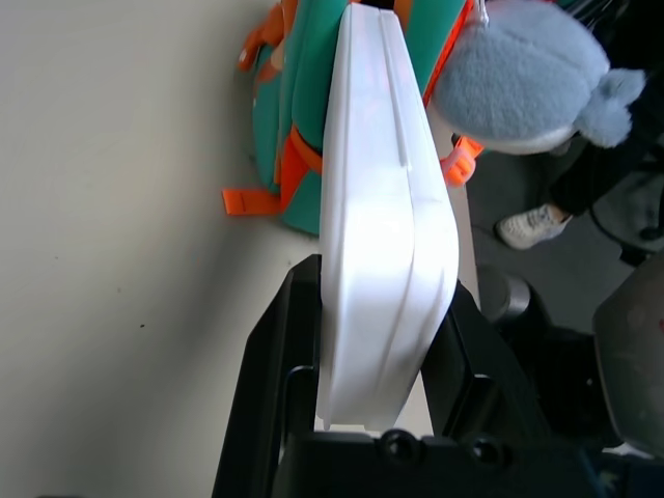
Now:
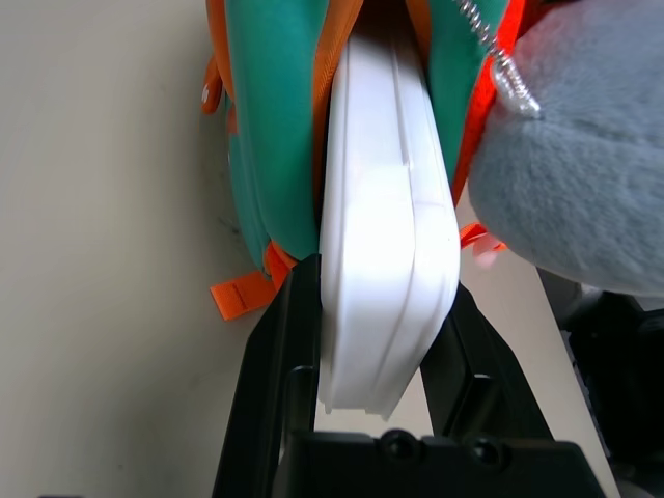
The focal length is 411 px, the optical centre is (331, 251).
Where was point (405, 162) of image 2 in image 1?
moved
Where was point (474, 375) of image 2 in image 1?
on the gripper
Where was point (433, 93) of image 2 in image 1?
[415, 54]
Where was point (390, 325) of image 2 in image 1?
moved
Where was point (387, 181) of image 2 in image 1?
moved
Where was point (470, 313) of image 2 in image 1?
on the gripper
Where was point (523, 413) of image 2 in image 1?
on the gripper
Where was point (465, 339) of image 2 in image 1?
on the gripper
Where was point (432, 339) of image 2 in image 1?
on the gripper
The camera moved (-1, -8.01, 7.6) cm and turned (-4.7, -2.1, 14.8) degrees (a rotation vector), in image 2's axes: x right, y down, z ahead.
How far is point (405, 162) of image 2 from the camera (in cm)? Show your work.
In image 1: it moved, so can't triangulate
Estimated depth ≈ 10.3 cm
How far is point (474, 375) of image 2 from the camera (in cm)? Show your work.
In image 1: it moves with the camera, so can't triangulate
Estimated depth ≈ 8.4 cm
